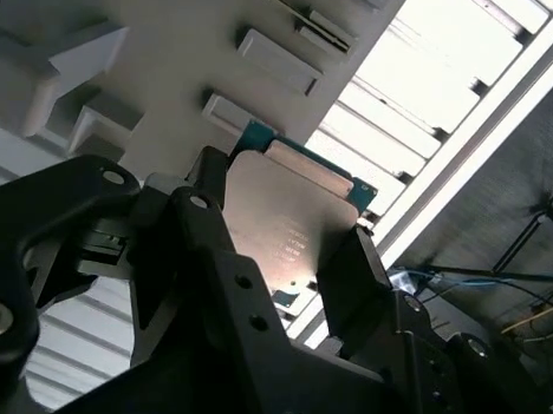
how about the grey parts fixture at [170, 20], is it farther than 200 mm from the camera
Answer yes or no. Yes.
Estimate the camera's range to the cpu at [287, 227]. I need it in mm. About 142 mm.
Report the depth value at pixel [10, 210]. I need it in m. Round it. About 0.08 m.
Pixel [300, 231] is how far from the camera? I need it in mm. About 144 mm.
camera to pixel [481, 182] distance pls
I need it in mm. About 1268 mm.
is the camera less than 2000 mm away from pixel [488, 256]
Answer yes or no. Yes.
